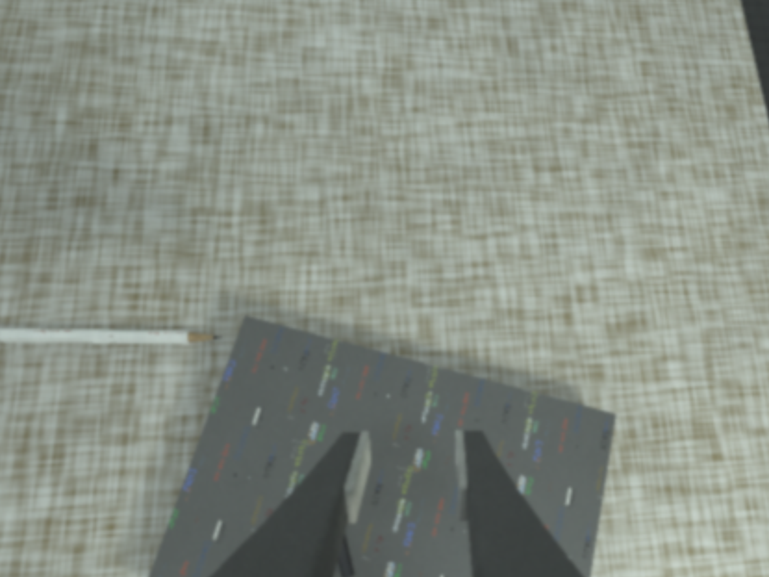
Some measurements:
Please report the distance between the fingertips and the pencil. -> Approx. 8.1 inches.
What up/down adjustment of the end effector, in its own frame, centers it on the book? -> 2.5 inches down.
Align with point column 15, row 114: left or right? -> Left.
